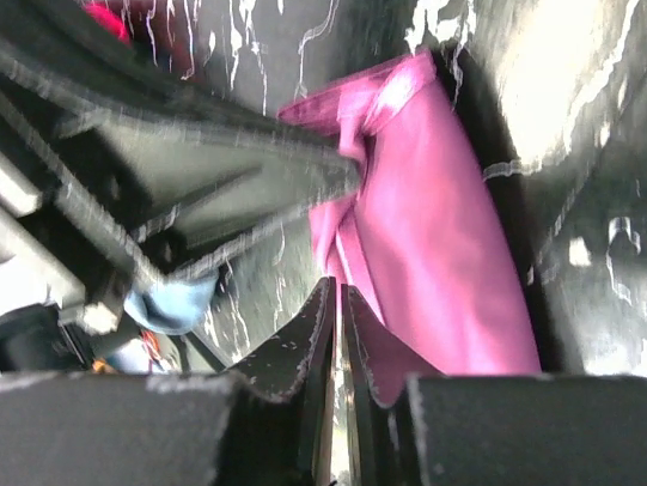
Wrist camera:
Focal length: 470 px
* **distance from camera to the point at (6,87):** 12.1 cm
* **the point at (273,161) camera depth:** 15.5 cm
* **camera proximity the point at (276,40) vs the point at (469,164):** the point at (469,164)
* **depth reading for the point at (35,97):** 12.6 cm
